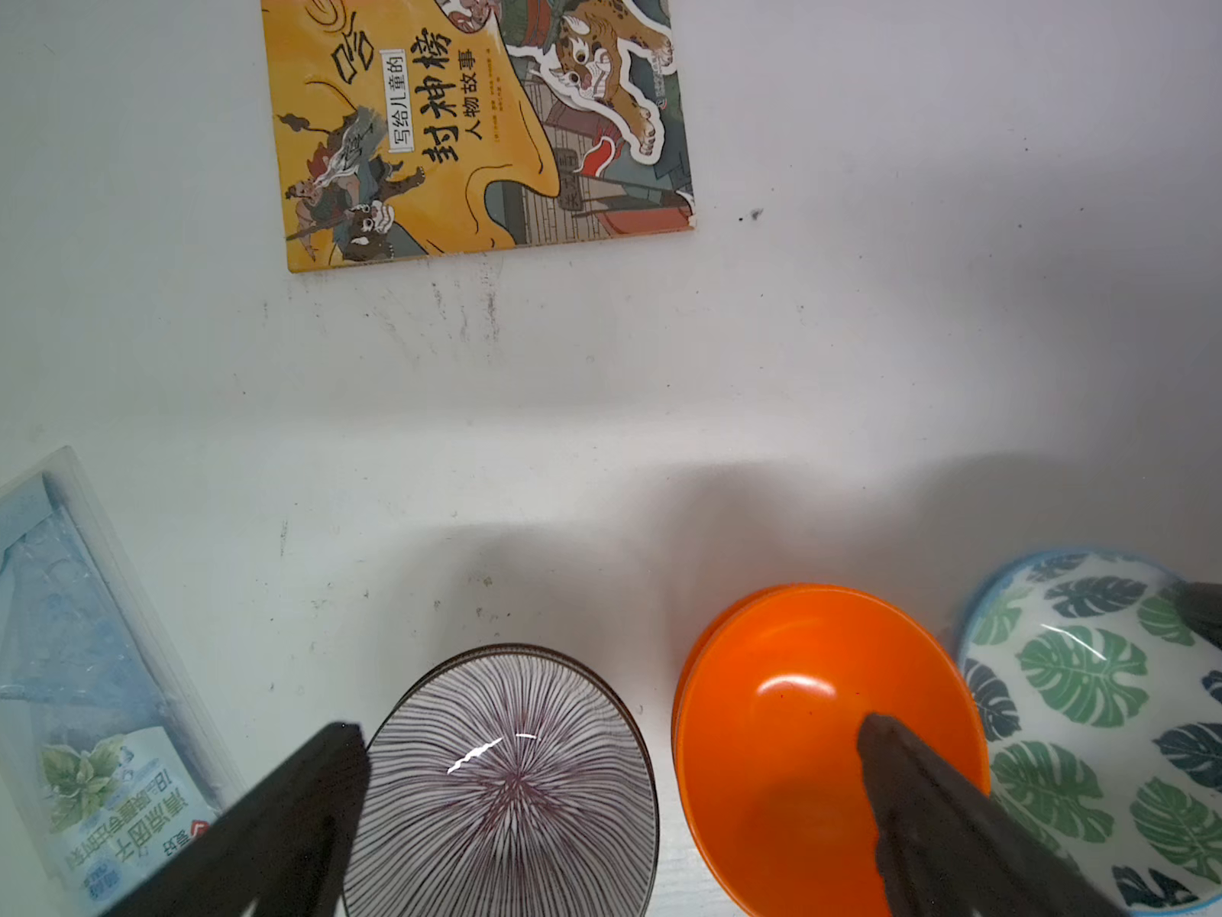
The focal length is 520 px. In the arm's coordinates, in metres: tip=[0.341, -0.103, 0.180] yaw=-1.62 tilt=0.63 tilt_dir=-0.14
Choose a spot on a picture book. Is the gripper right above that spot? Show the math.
Picture book: at (477, 125)
Where the gripper would land: (593, 614)
Offset right in the image ≈ -0.067 m
Offset up in the image ≈ 0.254 m
Image right, in the arm's axes = (cos(yaw), sin(yaw)) = (cos(-1.62), sin(-1.62)) = (-0.049, -0.999)
Image up, in the arm's axes = (-sin(yaw), cos(yaw)) = (0.999, -0.049)
Move = offset right × image right + offset up × image up = -0.067 × (-0.049, -0.999) + 0.254 × (0.999, -0.049) = (0.257, 0.054) m
Target = tip + move = (0.341, -0.103) + (0.257, 0.054) = (0.598, -0.049) m
Distance to move = √(0.257² + 0.054²) = 0.263 m
Lined up (within 0.02 m)? 0.263 ≥ 0.02, so no
